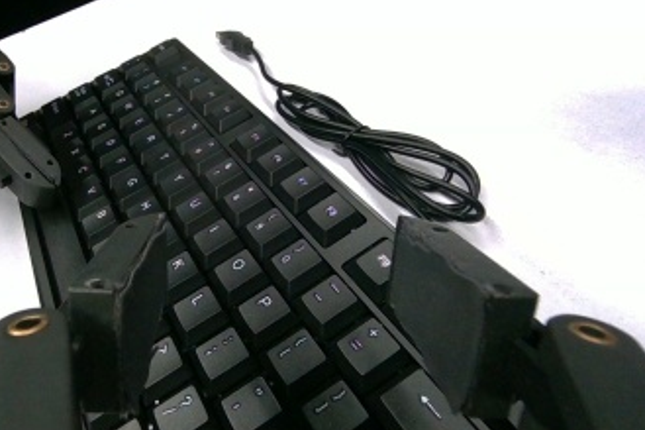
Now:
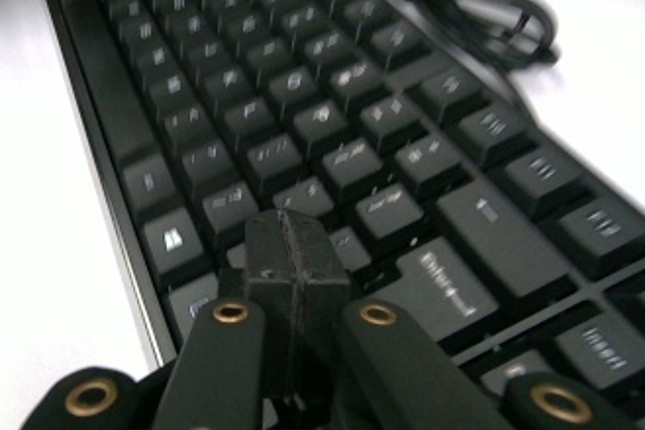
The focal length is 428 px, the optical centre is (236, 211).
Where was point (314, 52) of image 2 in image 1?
[256, 230]
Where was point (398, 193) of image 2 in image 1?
[344, 388]
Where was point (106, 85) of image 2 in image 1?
[66, 275]
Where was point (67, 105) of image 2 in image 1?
[34, 287]
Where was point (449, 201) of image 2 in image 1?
[394, 395]
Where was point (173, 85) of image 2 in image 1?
hidden
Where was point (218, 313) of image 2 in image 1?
on the gripper
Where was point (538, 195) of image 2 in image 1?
hidden
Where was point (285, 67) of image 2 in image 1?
[231, 247]
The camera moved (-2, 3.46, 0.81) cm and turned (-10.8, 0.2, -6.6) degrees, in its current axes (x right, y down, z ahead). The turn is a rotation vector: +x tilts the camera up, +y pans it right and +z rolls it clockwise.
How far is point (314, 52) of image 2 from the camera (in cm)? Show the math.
Match in image 1: (256, 230)
Lens distortion: small
Corrected for the turn = (256, 230) rotated by (10.8, -0.2, 6.6) degrees = (257, 151)
Disparity in y = 151 - 52 = 99 px
Pixels from centre = 151 - 211 = -60 px
Depth = (focal length * move down - pixels from centre * move ahead) / disparity = (428 * 3.46 - (-60) * 0.81) / 99 = (1480.88 - (-48.6)) / 99 = 1529.48 / 99 = 15.4 cm
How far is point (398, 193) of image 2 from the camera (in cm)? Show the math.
Match in image 1: (344, 388)
Lens distortion: small
Corrected for the turn = (344, 388) rotated by (10.8, -0.2, 6.6) degrees = (321, 310)
Disparity in y = 310 - 193 = 117 px
Pixels from centre = 310 - 211 = 99 px
Depth = (focal length * move down - pixels from centre * move ahead) / disparity = (428 * 3.46 - 99 * 0.81) / 117 = (1480.88 - 80.19) / 117 = 1400.69 / 117 = 12.0 cm
